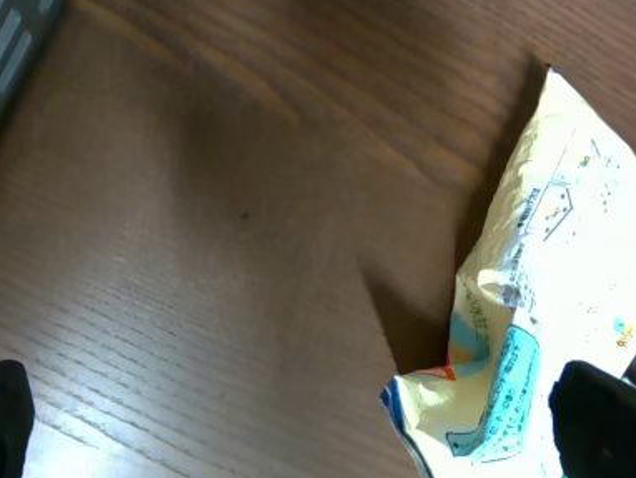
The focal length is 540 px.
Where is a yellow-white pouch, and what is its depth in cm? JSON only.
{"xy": [591, 245], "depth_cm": 24.9}
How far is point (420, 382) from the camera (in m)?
0.220
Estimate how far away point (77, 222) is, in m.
0.254
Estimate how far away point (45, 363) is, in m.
0.249
